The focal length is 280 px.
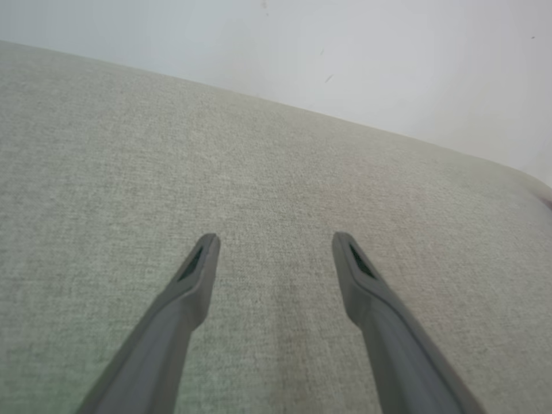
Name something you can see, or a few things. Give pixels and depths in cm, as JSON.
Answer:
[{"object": "white wall", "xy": [418, 69], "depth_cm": 54.7}]

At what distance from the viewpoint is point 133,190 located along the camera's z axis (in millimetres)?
134

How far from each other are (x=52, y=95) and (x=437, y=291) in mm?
262

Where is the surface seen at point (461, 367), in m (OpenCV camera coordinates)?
(0.086, 0.074, 0.131)

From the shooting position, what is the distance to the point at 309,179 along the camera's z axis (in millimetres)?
190

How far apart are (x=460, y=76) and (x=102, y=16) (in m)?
0.67

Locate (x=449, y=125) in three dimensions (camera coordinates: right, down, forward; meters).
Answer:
(0.410, -0.193, 0.662)

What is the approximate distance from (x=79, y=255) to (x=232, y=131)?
0.441ft

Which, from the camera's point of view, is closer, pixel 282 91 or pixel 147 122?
pixel 147 122

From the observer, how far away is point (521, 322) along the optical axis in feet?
0.55

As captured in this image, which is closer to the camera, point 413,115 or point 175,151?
point 175,151

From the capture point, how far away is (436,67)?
55.2 cm

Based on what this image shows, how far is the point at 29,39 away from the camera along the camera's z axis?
1.218ft

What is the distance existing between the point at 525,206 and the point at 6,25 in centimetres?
71.8

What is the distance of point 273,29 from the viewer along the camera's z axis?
43.9cm

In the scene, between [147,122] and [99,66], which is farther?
[99,66]

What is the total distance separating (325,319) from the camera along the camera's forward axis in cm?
12.1

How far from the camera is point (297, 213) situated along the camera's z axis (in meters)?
0.16
